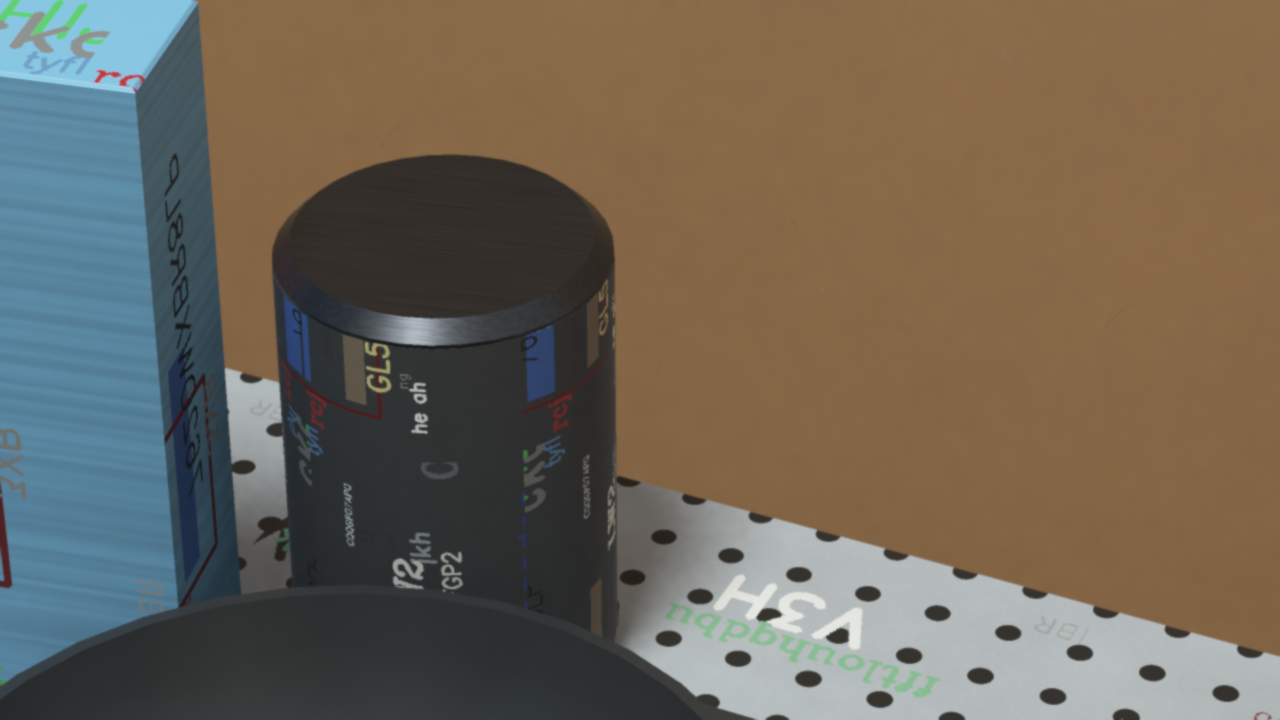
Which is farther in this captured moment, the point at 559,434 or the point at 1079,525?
the point at 1079,525

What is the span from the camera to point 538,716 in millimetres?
872

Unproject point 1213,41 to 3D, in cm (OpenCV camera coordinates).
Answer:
(15.5, -8.6, 111.6)

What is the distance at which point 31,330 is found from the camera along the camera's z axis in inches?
33.27

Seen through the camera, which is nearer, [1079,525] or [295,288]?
[295,288]

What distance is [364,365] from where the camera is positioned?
2.849 feet

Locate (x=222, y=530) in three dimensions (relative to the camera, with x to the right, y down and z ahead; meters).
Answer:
(-0.091, 0.037, 0.900)

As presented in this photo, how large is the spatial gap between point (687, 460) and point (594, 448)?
0.377 m

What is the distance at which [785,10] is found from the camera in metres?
1.172

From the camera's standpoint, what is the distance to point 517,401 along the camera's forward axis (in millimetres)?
874

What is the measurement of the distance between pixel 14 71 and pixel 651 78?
0.415 metres

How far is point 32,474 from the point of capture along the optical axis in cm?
86.6

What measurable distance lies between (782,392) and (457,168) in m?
0.348

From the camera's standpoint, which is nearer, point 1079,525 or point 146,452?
point 146,452

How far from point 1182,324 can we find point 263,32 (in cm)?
29.8

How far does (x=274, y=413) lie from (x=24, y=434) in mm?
170

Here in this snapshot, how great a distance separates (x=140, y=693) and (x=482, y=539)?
0.265 feet

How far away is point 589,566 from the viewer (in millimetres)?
915

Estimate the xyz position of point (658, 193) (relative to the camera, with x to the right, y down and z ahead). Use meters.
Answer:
(0.005, -0.049, 1.227)

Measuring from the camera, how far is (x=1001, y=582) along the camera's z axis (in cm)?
96.8

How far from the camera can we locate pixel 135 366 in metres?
0.843
